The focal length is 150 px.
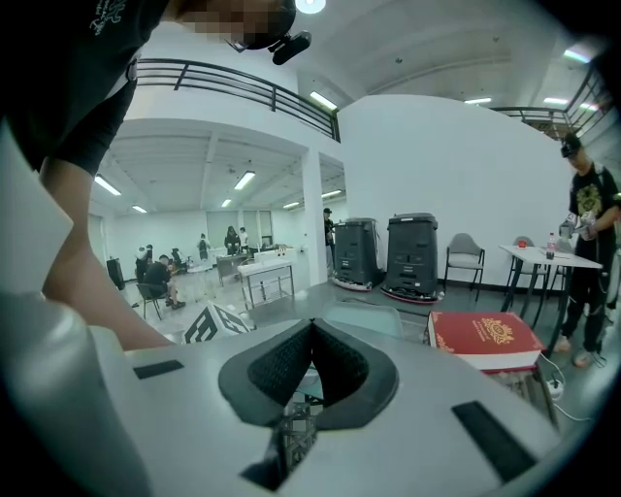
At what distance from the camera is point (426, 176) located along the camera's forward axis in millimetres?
1745

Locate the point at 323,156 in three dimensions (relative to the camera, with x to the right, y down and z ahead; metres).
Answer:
(0.210, -1.670, 2.456)

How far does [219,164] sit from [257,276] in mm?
2448

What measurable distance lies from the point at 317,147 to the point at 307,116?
0.812 m

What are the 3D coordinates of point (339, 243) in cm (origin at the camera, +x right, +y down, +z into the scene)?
(40.0, -6.4, 215.7)

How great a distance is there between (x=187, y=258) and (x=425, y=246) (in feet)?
21.102

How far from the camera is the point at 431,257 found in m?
1.361

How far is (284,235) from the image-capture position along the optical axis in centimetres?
597.5

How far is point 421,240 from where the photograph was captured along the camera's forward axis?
138.5 cm

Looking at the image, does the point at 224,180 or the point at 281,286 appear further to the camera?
the point at 224,180

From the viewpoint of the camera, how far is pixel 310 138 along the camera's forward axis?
6.961ft

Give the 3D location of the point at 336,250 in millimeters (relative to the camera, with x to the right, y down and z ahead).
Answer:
(366, 53, 2219)

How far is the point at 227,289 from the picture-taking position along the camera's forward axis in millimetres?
3048

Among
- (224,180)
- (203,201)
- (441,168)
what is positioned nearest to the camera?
(441,168)

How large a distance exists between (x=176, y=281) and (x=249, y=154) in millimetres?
4247

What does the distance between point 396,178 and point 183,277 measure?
21.147ft

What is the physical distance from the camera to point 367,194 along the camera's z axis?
2.496 metres

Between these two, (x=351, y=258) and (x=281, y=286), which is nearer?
(x=351, y=258)

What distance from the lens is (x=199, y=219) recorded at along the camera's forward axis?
4535 millimetres

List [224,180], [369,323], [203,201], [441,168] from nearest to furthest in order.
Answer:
[369,323] → [441,168] → [224,180] → [203,201]

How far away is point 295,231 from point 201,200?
3749 mm

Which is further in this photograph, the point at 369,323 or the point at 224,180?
the point at 224,180

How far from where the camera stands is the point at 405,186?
2010 mm
